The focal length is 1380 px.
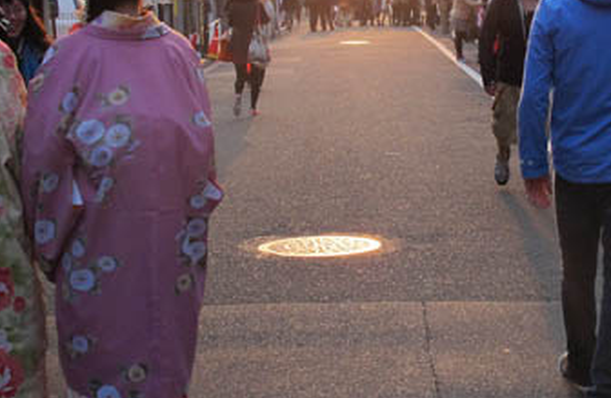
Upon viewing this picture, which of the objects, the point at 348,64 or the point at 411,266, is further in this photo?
the point at 348,64

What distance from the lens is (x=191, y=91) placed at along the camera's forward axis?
411 cm

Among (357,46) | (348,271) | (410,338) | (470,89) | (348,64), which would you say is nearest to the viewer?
(410,338)

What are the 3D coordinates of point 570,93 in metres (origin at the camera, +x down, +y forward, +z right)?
(-0.40, 5.15, 1.00)

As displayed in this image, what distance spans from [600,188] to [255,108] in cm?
1296

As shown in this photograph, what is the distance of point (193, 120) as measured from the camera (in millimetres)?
4080

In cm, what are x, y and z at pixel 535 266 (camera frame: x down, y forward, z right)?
(40, 813, 136)

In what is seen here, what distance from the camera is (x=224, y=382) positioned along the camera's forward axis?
5.87 m

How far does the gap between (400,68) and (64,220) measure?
22.4 metres

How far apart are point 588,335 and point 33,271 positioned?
237 centimetres

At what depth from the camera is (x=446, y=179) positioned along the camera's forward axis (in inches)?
465

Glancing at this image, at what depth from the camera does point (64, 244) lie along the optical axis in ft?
13.4

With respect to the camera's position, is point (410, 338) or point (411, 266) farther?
point (411, 266)

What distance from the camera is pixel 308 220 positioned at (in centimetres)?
990

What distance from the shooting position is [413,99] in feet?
63.7

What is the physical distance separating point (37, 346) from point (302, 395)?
1639 mm

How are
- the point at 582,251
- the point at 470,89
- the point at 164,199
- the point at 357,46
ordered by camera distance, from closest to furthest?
1. the point at 164,199
2. the point at 582,251
3. the point at 470,89
4. the point at 357,46

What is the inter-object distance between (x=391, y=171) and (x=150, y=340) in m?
8.30

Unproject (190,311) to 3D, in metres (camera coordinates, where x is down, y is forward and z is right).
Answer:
(0.34, 4.21, -0.35)

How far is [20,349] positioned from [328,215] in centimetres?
600

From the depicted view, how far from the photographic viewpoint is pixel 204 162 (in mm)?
4124

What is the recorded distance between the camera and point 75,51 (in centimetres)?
399
